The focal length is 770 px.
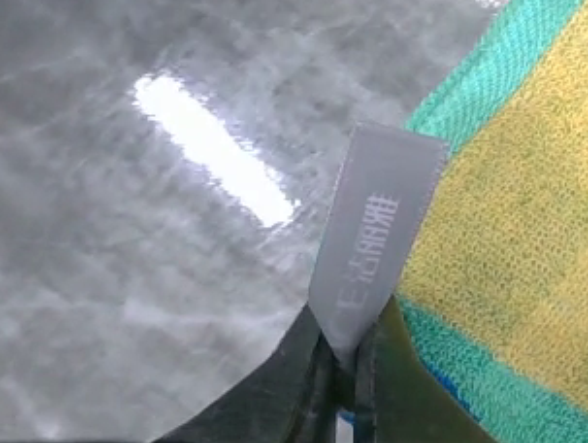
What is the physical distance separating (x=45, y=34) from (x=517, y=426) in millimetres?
136

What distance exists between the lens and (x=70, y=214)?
0.186m

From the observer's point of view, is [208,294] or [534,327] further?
[208,294]

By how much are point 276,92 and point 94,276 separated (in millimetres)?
62

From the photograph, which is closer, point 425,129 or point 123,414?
point 425,129

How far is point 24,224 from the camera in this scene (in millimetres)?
189

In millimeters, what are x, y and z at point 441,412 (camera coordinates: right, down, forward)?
(17, 22, 86)

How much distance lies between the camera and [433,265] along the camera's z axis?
15.7cm

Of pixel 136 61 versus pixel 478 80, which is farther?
pixel 136 61

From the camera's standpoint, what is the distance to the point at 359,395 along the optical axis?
0.093 m

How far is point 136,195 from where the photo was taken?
0.597 feet

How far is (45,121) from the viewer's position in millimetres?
184

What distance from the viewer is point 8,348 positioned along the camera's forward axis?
19.5 centimetres

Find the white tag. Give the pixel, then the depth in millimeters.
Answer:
(375, 232), 105 millimeters

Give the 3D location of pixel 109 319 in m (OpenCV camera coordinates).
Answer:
(-0.043, 0.023, 0.188)

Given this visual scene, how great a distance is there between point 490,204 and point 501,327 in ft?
0.084

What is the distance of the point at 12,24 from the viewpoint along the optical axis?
182 millimetres

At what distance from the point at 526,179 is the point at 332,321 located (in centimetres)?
5.8
